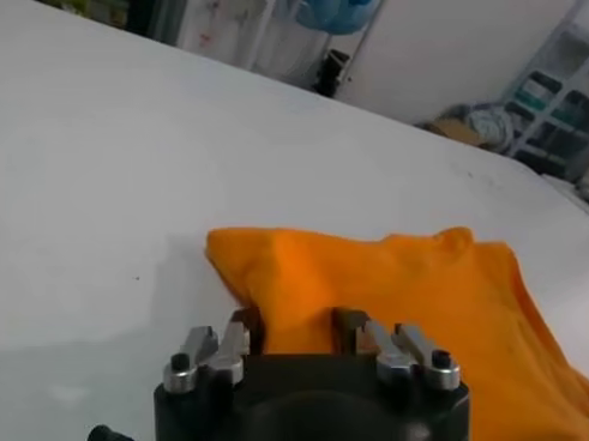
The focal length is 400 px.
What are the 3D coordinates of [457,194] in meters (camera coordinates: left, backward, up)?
(-0.228, -0.559, 0.036)

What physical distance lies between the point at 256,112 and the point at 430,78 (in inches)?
82.85

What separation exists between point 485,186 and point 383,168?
24.4 centimetres

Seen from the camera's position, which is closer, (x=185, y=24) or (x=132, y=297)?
(x=132, y=297)

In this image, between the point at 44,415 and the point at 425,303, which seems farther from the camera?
the point at 425,303

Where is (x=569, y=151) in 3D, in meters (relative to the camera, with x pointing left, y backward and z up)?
(-1.801, -2.638, 0.452)

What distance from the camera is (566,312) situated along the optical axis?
417 millimetres

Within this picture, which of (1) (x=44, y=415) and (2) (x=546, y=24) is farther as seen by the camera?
(2) (x=546, y=24)

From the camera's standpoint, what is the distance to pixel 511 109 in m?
2.519

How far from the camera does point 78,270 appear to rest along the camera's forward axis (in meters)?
0.200

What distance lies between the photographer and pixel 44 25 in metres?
0.409

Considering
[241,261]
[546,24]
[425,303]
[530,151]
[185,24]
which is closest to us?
[241,261]

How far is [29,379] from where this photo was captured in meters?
0.152

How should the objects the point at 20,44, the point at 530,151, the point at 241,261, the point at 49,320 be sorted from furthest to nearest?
the point at 530,151
the point at 20,44
the point at 241,261
the point at 49,320

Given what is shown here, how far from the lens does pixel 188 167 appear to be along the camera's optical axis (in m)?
0.320

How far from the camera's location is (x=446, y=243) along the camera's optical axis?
35.5cm

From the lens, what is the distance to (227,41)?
1445 mm

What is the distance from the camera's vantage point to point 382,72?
2.154 meters

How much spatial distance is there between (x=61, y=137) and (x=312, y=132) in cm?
29.7

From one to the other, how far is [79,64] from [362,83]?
1969 mm

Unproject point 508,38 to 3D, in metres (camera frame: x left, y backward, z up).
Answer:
(-1.208, -2.271, 1.029)

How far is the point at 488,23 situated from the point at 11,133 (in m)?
2.488

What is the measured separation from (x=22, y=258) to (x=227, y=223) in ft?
0.425
